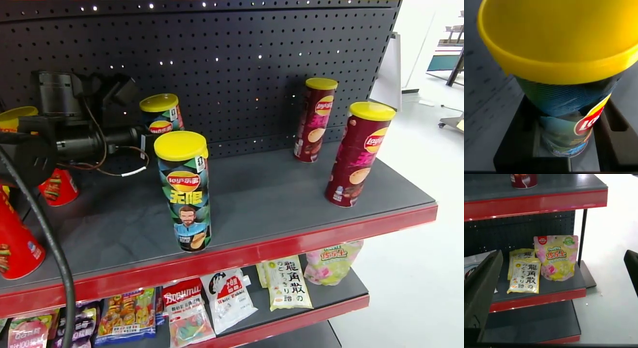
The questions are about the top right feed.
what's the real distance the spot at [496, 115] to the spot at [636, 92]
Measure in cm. 25.2
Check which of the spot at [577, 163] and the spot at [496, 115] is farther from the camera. spot at [496, 115]
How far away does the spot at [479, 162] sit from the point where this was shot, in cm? 23.5
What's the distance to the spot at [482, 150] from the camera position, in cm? 24.6
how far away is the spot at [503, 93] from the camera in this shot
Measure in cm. 27.1
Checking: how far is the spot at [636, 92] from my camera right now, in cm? 27.8
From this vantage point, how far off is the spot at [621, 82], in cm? 29.3
